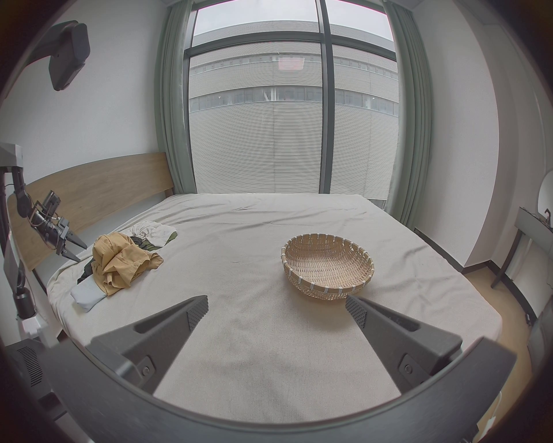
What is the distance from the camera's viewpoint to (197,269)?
1.549 feet

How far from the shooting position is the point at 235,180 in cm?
147.5

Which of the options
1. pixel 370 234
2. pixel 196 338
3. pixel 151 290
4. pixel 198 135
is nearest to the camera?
pixel 196 338

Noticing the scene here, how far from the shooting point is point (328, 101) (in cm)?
104.5

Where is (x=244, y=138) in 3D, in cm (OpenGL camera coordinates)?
(-30.4, 80.3, -132.1)

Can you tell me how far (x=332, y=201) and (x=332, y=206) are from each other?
131 millimetres

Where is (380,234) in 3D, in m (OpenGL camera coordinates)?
(0.517, -0.061, -0.652)

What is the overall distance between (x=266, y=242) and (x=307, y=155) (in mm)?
1104

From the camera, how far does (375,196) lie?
1369 mm

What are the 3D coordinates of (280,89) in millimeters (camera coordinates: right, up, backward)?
(43, 1241, -1116)

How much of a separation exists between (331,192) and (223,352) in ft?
4.730

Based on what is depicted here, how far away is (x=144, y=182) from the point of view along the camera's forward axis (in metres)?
1.018

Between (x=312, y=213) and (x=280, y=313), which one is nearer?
(x=280, y=313)

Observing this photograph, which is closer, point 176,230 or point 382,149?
point 176,230

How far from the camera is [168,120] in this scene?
42.65 inches

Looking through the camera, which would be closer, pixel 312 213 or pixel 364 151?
pixel 312 213

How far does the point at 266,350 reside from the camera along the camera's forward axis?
0.248 m

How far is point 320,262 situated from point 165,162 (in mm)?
1689

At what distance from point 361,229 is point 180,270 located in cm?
83.4

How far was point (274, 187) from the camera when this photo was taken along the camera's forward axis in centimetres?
149.5

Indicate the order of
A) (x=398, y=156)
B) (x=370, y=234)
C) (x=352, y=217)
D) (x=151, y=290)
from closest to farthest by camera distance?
(x=151, y=290) → (x=370, y=234) → (x=352, y=217) → (x=398, y=156)

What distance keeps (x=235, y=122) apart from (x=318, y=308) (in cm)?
157.7

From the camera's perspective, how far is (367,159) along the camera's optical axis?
1237 millimetres
